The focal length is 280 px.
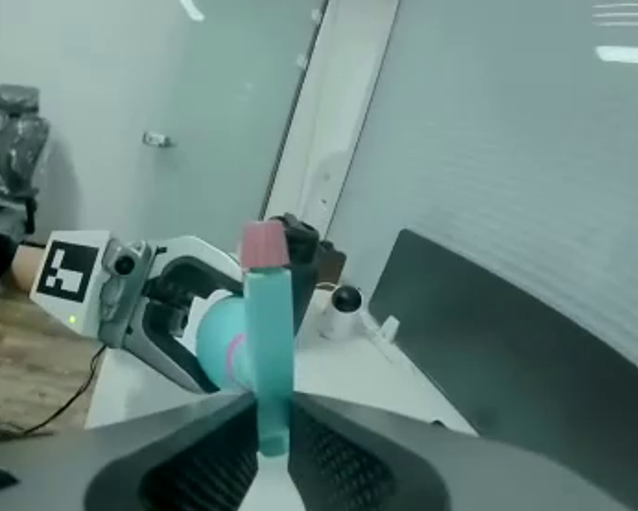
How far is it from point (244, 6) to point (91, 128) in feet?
4.220

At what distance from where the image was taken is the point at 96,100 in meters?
1.326

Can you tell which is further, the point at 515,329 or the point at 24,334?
the point at 24,334

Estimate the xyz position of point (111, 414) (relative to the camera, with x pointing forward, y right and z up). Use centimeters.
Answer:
(24.0, -23.3, -18.7)

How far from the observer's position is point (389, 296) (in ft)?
2.236

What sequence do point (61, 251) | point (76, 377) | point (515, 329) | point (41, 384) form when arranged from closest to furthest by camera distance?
point (61, 251) < point (515, 329) < point (41, 384) < point (76, 377)

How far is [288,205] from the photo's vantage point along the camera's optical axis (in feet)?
6.753

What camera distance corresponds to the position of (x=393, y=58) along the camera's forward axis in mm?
842

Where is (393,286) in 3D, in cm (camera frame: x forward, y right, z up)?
(67.8, 18.3, -7.6)

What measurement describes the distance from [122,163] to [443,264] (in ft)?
6.346

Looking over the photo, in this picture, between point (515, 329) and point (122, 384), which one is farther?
point (515, 329)

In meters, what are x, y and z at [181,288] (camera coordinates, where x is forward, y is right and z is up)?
(0.262, -0.140, -0.035)

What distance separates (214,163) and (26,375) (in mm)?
1628

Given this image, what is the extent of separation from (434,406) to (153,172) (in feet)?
6.289

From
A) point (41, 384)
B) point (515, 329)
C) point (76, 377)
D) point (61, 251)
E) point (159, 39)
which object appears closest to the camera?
point (61, 251)

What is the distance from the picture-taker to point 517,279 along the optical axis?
0.466 metres

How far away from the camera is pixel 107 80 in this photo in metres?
1.304

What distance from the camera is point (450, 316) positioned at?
53.6 cm

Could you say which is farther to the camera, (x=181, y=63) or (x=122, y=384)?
(x=181, y=63)

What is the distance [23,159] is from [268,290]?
1.851 metres

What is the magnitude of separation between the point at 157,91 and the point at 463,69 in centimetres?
171.0

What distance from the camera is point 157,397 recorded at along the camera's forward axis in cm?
29.1

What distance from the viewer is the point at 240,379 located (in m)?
0.184
